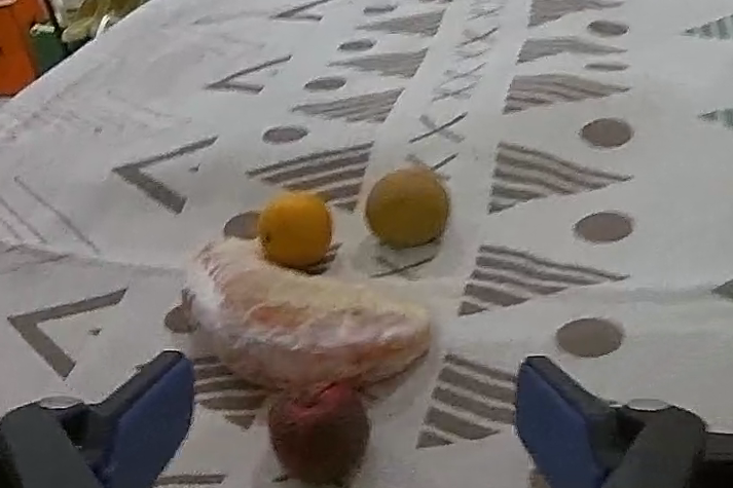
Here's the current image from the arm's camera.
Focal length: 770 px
Check this for me: is the yellow-green fruit at (408,207) wider than 10 mm? Return JSON.
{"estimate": true}

Quick check: is the small dark red fruit at (318,436) more than 60 mm wide? Return JSON.
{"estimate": false}

How must the small dark red fruit at (318,436) translate in the camera frame (left/right, up/down, forward/back) to arrive where the yellow-green fruit at (408,207) is? Give it in mm. Positive means right and up and forward. Return JSON.
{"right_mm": 25, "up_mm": 51, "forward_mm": 68}

If the robot picked up the yellow-green fruit at (408,207), which way would it have to carry it in the image to reach the wrapped pomelo wedge, down or up? Return JSON.
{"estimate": "down"}

